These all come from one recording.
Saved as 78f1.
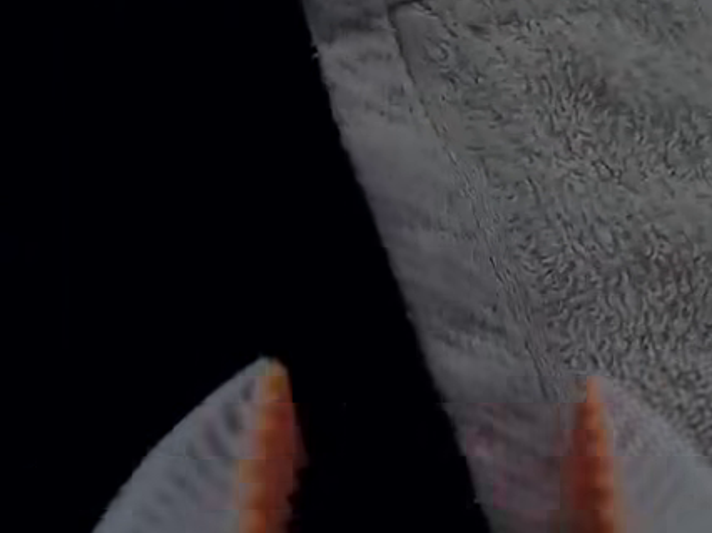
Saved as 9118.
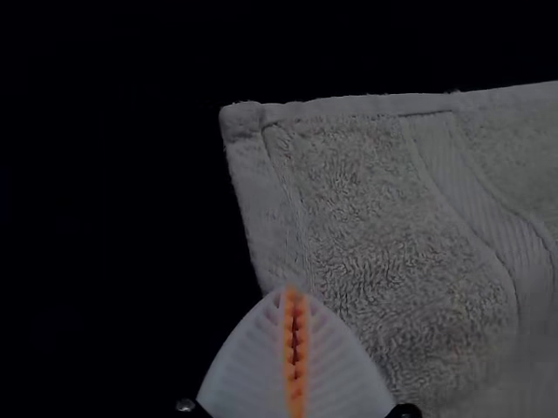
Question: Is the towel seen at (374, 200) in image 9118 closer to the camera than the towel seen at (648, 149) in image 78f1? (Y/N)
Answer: N

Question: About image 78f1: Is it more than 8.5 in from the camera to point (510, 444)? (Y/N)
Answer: N

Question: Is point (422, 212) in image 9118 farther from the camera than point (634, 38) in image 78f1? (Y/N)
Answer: Y

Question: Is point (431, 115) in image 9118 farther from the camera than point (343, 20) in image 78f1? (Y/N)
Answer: Y

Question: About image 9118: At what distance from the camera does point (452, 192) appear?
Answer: 7.7 in

